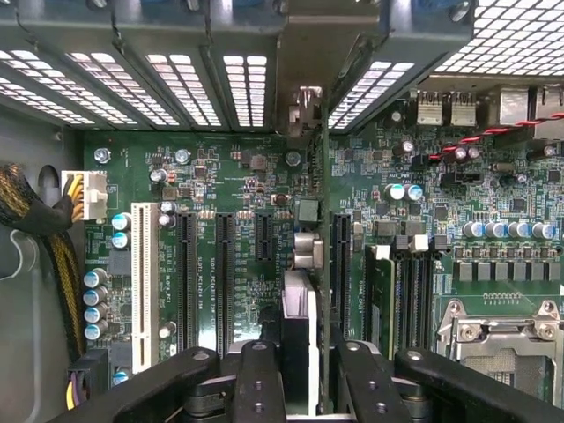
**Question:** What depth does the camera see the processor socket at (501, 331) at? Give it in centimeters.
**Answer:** Its depth is about 19.2 centimeters.

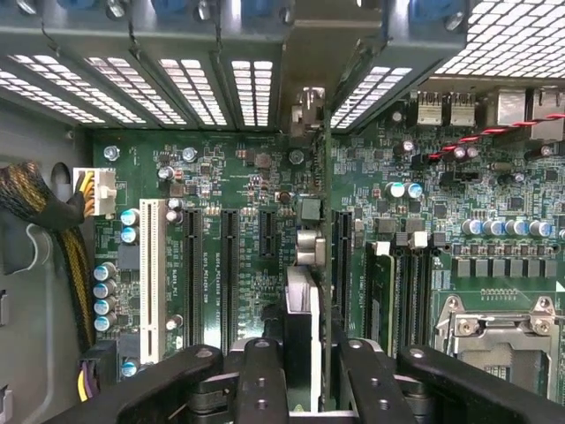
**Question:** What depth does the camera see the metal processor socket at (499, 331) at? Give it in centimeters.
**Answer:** Its depth is about 19.8 centimeters.

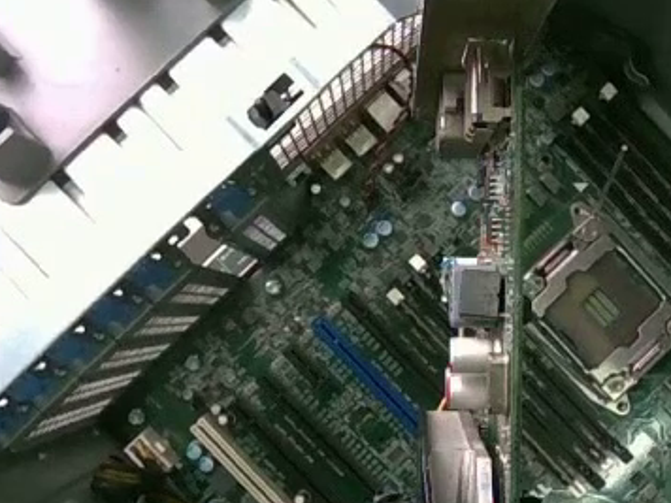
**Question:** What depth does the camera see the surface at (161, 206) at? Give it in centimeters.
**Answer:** Its depth is about 25.7 centimeters.

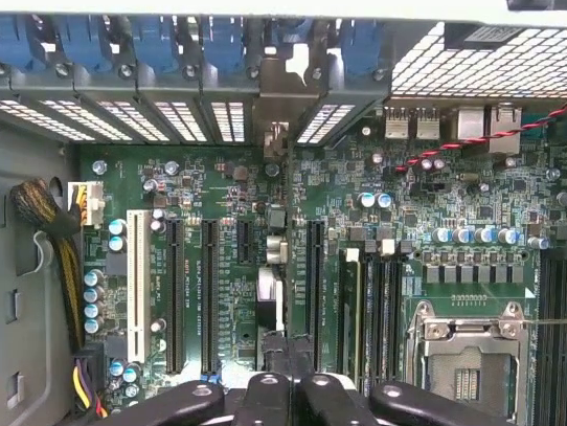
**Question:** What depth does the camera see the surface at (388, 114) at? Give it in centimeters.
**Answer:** Its depth is about 23.2 centimeters.

